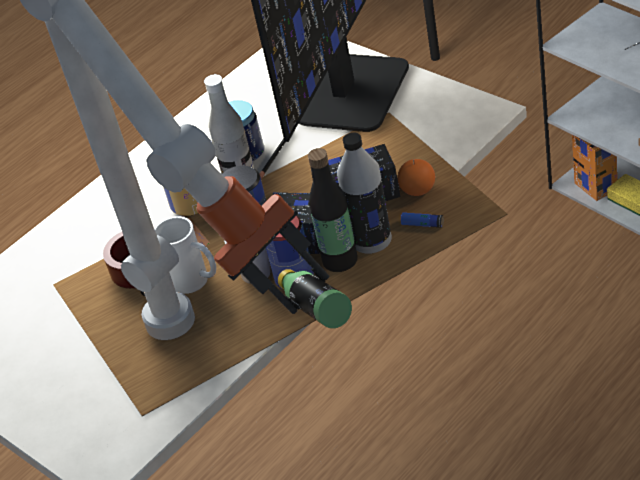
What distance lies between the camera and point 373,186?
220.3 centimetres

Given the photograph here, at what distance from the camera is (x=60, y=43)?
184.8 centimetres

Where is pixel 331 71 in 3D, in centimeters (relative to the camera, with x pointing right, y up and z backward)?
(2.1, 31.5, -256.4)

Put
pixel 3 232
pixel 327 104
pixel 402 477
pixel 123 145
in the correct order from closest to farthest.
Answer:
pixel 123 145 < pixel 327 104 < pixel 402 477 < pixel 3 232

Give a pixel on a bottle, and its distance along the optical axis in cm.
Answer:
(364, 196), 220.8 cm

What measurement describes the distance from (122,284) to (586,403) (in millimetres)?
1207

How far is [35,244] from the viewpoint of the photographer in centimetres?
245.6

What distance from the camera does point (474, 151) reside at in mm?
2443

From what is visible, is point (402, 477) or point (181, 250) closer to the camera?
point (181, 250)

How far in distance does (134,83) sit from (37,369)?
0.65m

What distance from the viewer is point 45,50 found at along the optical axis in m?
4.45

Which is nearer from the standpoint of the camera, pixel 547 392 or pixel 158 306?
pixel 158 306

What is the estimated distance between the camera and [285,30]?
7.443 feet

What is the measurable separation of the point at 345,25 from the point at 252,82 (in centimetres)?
26.8

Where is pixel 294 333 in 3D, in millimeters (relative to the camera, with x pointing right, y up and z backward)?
(-41, -151, -2213)

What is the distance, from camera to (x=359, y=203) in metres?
2.22

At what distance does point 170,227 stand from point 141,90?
52.5cm

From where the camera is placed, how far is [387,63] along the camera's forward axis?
104.56 inches
